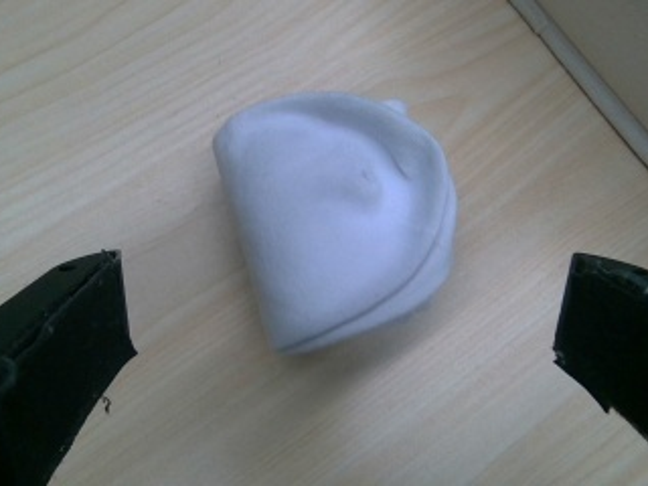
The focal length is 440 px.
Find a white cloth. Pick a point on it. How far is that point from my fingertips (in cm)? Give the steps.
Where the fingertips would meet: pixel (339, 272), depth ≈ 11.4 cm
White cloth: pixel (335, 177), depth ≈ 15.5 cm
Ahead = object depth - fingertip depth = 15.5 - 11.4 = 4.1 cm
Right of the fingertips ≈ 0.2 cm
Down from the fingertips ≈ -3.1 cm
Distance = √(ahead² + right² + down²) = √(4.1² + 0.2² + (-3.1)²) = 5.1 cm
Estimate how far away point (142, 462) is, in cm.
17.1
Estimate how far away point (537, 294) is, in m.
0.191
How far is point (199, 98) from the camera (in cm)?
20.2
